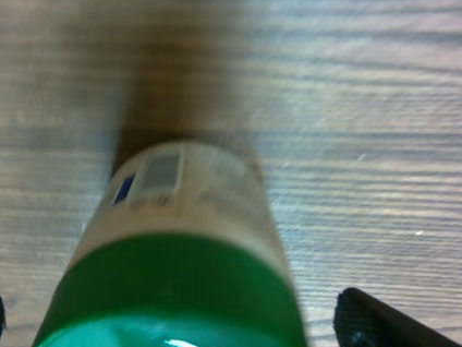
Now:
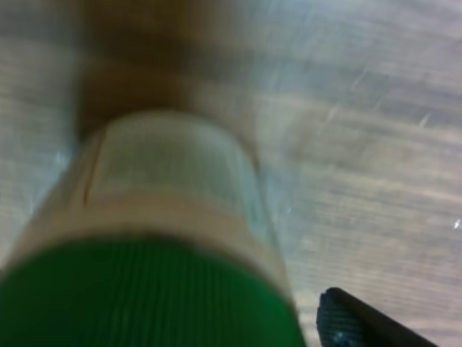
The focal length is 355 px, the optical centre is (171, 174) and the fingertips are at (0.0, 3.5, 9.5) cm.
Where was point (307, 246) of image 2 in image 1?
[296, 270]
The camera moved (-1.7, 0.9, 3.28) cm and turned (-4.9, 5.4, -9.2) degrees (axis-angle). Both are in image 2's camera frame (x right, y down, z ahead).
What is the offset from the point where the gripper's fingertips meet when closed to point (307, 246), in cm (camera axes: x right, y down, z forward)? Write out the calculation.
In image 1: (296, 270)
Lens distortion: small
Without the rotation = (296, 270) rotated by (4.9, -5.4, 9.2) degrees = (244, 251)
Shift in x = 244 − 307 = -63 px
Pixels from centre = 244 − 171 = 73 px
Depth = (focal length × move right − pixels from centre × move ahead) ÷ shift = (355 × (-1.7) − 73 × 3.28) ÷ (-63) = (-603.5 − 239.44) ÷ (-63) = -842.94 ÷ (-63) = 13.4 cm
Right of the camera = (x − centre x) × depth ÷ focal length = (307 − 171) × 13.4 ÷ 355 = 5.1 cm
Down from the camera = (y − centre y) × depth ÷ focal length = (246 − 174) × 13.4 ÷ 355 = 2.7 cm
From the fingertips = (right, down, depth) − fingertips = (5.1, 2.7, 13.4) − (0.0, 3.5, 9.5) = (5.1, -0.8, 3.9) cm
If I closed now, would that point be between the fingertips? no
